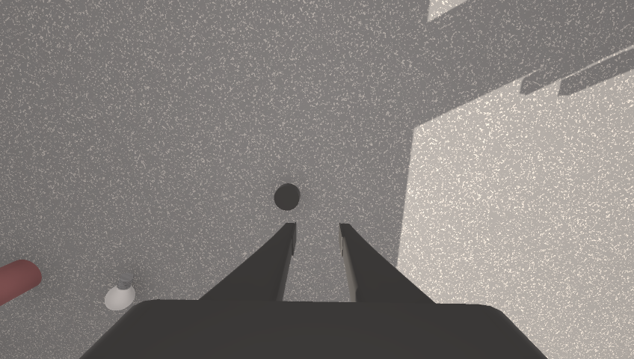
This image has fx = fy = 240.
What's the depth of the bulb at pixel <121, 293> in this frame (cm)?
24.5
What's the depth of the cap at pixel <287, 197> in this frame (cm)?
22.5
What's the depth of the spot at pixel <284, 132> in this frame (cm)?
22.4
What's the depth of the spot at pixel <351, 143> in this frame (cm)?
22.4
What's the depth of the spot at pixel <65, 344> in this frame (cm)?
28.5
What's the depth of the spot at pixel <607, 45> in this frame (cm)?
20.0
